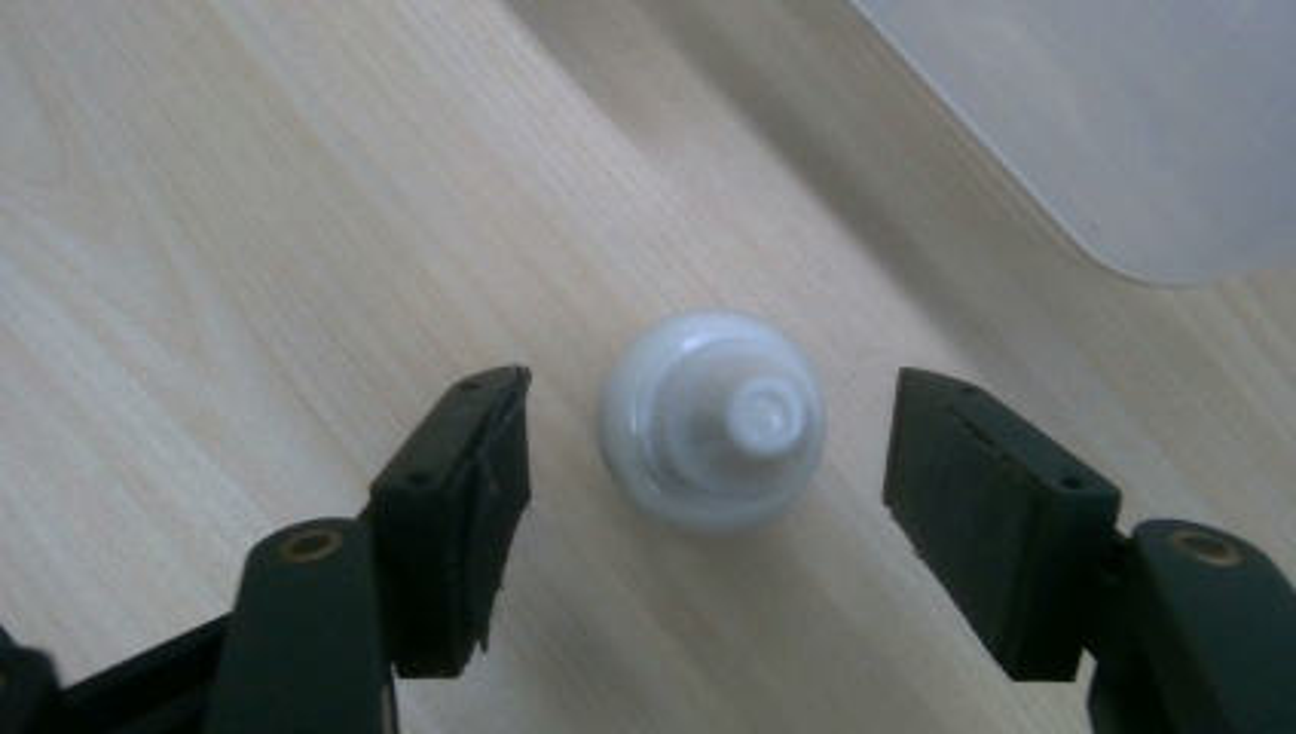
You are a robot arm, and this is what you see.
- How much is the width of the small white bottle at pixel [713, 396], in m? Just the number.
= 0.046
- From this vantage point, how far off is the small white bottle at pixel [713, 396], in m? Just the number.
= 0.138
